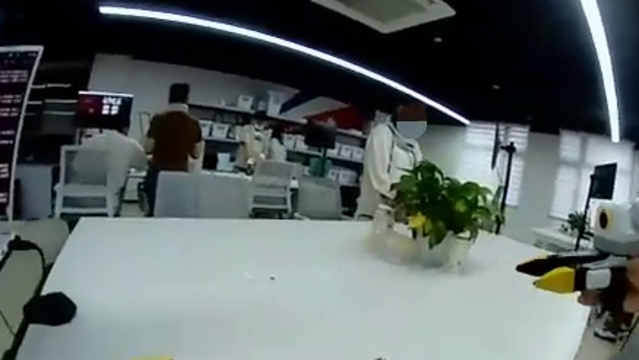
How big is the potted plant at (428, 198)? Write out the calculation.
True size ~ 31.8 cm
Edges: (403, 175), (473, 241)
Apparent size = sqrt((473 - 403)**2 + (241 - 175)**2) = 96 px
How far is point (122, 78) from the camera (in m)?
3.87
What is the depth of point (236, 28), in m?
3.32
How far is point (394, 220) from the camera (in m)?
1.09
